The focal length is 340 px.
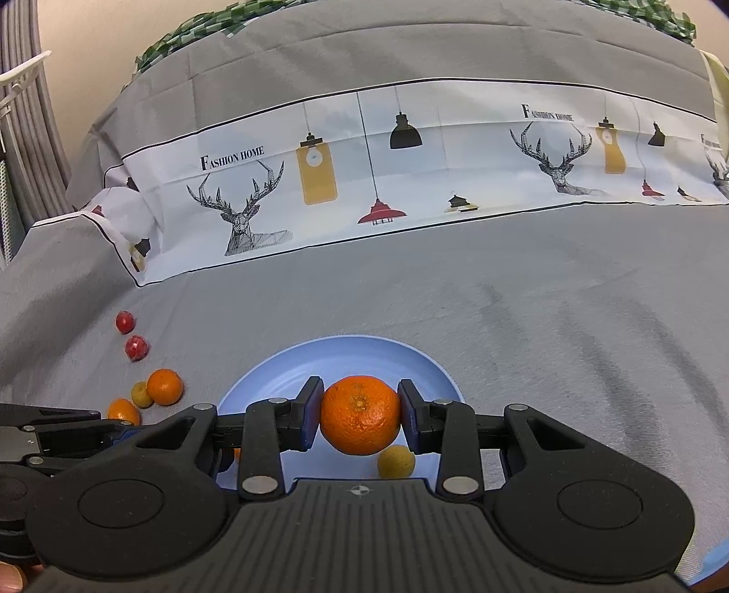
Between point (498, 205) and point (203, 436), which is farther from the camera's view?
point (498, 205)

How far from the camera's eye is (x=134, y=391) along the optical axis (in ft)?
0.953

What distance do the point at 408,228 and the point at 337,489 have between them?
49.1cm

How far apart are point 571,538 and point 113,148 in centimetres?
86.3

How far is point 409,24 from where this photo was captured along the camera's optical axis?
0.467 metres

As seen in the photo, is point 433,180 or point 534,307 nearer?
point 534,307

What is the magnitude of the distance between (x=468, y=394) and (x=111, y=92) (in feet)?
3.559

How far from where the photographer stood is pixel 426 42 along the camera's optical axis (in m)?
0.479

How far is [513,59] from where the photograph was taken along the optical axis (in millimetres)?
476

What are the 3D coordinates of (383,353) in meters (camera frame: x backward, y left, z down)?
(-0.294, -0.019, 0.040)

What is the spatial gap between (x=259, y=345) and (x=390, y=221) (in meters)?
0.306

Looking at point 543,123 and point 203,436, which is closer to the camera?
point 203,436

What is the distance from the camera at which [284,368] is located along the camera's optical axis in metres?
0.303

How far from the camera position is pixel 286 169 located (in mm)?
581

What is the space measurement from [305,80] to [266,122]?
10.8 centimetres

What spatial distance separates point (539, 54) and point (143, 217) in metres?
0.841

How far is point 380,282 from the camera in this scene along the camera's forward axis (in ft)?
1.352

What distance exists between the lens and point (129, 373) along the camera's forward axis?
34.7 centimetres

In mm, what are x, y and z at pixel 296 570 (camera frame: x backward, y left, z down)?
(-37, 9, 38)

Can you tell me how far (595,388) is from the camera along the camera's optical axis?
9.00 inches

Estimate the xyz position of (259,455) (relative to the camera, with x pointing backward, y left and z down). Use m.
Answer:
(-0.068, 0.023, 0.033)

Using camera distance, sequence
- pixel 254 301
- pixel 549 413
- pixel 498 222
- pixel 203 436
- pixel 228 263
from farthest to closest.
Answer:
1. pixel 228 263
2. pixel 498 222
3. pixel 254 301
4. pixel 549 413
5. pixel 203 436

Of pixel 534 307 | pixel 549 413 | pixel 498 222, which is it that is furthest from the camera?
pixel 498 222
